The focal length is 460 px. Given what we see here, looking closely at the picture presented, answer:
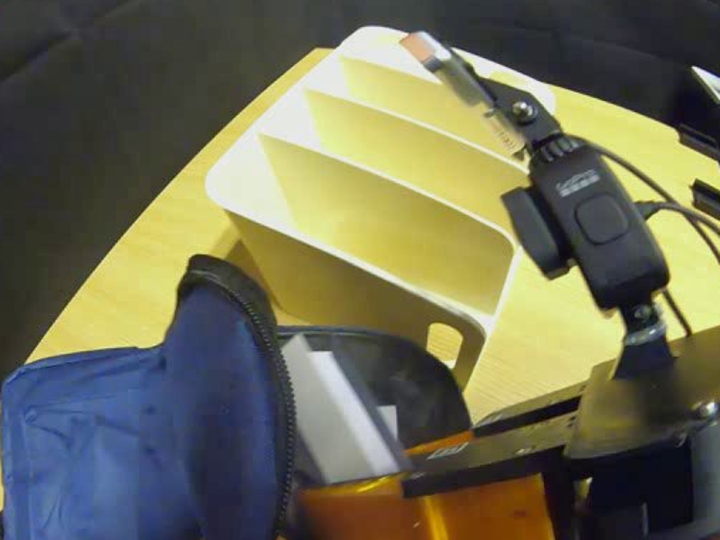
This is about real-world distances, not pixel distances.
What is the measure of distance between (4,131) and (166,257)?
28.8 cm

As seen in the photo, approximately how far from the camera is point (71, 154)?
0.402 meters

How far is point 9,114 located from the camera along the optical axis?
11.77 inches

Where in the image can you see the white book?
(344,411)

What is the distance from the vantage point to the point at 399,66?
1.490 ft

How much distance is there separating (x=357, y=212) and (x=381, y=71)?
0.624 feet

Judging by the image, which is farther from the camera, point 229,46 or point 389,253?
point 229,46

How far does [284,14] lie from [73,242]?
1.908 ft

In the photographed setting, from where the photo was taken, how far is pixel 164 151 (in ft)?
1.882

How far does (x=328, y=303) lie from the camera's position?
432 millimetres

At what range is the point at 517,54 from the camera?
786 mm

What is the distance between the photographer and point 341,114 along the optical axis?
431mm

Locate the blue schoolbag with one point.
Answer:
[88,475]

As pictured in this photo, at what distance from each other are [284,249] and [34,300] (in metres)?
0.329

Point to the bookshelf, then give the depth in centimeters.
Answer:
(372, 191), 39.0 centimeters

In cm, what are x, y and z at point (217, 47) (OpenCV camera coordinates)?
(-17.3, -37.7, 57.2)

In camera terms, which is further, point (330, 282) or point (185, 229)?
point (185, 229)

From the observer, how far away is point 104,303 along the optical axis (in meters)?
0.510

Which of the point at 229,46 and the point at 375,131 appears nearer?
the point at 375,131

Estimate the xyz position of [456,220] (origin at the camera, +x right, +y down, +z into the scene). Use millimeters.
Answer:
(81, -47, 372)
